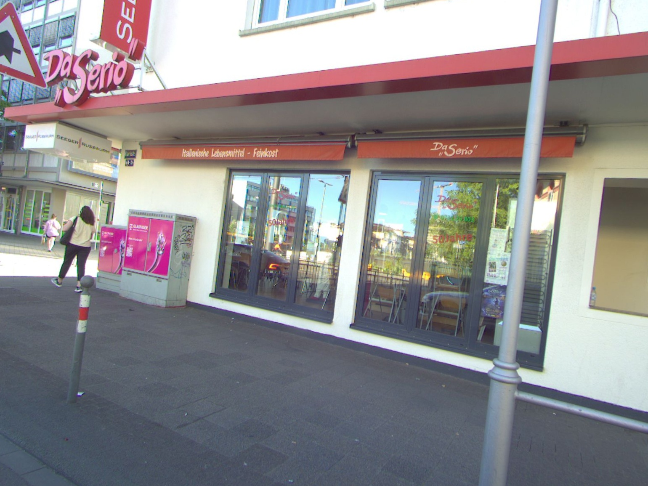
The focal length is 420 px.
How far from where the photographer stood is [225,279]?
8.14 meters

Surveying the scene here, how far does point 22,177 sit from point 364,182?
28785mm

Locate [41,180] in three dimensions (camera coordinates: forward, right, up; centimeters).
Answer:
(2590, -1733, 368)

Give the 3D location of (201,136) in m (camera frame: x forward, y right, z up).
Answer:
(8.20, -2.38, 1.99)

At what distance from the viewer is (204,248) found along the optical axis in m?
8.12

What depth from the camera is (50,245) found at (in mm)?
19053

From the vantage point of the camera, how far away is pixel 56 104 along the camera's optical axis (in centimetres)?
784

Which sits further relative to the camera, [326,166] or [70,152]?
[70,152]

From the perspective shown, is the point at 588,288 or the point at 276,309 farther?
the point at 276,309

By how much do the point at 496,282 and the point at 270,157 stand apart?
398cm

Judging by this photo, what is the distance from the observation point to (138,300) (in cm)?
819

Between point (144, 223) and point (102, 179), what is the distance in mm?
21731

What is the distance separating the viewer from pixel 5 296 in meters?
7.25

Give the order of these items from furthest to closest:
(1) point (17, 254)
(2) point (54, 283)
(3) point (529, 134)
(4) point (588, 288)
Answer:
(1) point (17, 254) > (2) point (54, 283) > (4) point (588, 288) > (3) point (529, 134)

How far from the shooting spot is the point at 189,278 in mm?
8238

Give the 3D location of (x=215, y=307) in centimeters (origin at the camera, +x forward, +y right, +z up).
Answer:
(785, -205, -117)

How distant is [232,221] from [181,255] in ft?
3.79

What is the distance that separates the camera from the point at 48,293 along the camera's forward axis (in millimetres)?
8106

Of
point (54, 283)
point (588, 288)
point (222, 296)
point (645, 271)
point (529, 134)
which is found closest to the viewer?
point (529, 134)

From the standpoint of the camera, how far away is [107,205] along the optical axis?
102 ft

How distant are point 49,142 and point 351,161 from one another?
645cm

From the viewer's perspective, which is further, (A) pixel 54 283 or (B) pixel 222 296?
(A) pixel 54 283

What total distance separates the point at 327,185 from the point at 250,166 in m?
7.25
